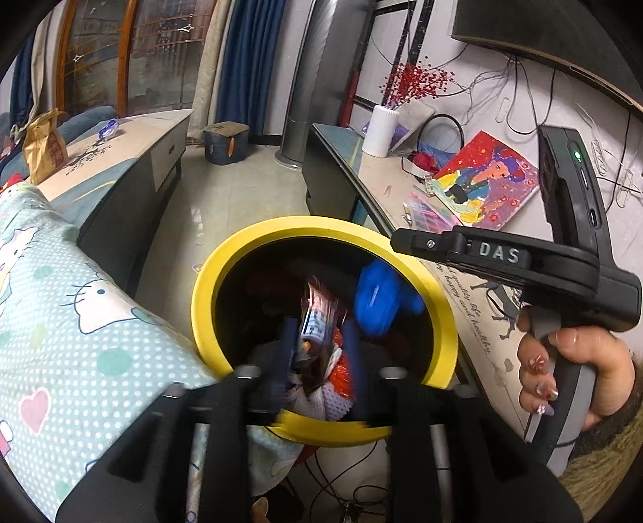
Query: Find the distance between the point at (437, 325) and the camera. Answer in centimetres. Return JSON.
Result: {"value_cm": 24.0}
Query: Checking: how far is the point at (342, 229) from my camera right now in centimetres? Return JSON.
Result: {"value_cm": 32.1}
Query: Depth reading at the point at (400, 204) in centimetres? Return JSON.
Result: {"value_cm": 58.4}
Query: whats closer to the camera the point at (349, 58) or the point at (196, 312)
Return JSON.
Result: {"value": "point at (196, 312)"}
